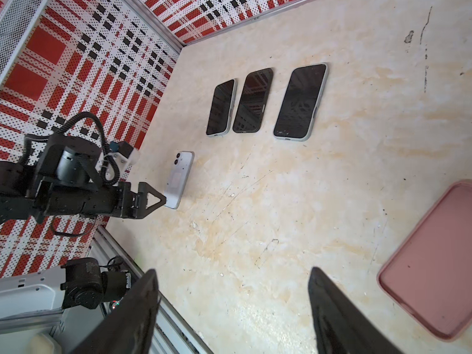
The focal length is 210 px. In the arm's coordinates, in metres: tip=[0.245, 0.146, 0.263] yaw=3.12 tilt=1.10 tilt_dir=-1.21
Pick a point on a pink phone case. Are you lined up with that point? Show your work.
Pink phone case: at (450, 265)
Where the gripper would land if lowered vertically: (340, 284)
Gap right in the picture ≈ 0.115 m
Gap up in the picture ≈ 0.016 m
Picture right, in the arm's axes = (cos(yaw), sin(yaw)) = (cos(3.12), sin(3.12)) = (-1.000, 0.022)
Picture up, in the arm's axes = (-sin(yaw), cos(yaw)) = (-0.022, -1.000)
Move = gap right × picture right + gap up × picture up = 0.115 × (-1.000, 0.022) + 0.016 × (-0.022, -1.000) = (-0.115, -0.013) m
Goal = tip + move = (0.245, 0.146) + (-0.115, -0.013) = (0.130, 0.133) m
Distance to move = √((-0.115)² + (-0.013)²) = 0.116 m
Lined up (within 0.02 m)? 0.116 ≥ 0.02, so no
